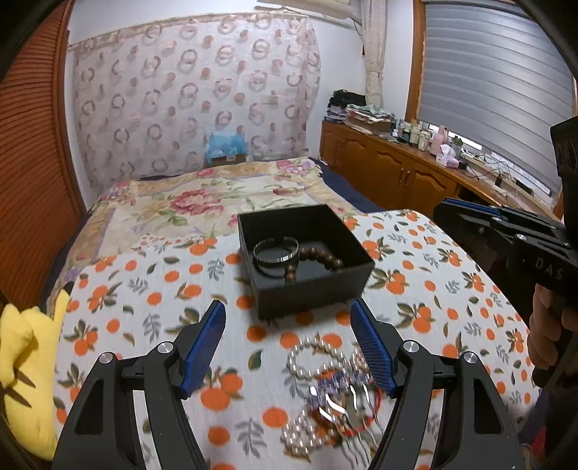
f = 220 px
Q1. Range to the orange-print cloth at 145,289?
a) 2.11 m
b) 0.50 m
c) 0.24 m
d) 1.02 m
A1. c) 0.24 m

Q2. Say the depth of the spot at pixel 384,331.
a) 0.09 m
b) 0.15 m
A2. a) 0.09 m

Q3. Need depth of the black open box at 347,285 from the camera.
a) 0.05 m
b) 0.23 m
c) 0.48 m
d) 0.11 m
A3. b) 0.23 m

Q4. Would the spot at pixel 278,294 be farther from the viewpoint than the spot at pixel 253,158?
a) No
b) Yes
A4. a) No

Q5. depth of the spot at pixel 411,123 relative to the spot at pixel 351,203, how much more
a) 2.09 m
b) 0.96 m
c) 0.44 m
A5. c) 0.44 m

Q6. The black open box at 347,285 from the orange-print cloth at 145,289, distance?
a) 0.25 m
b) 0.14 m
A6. a) 0.25 m

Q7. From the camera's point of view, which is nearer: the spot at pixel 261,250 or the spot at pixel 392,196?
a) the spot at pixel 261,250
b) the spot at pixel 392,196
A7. a) the spot at pixel 261,250

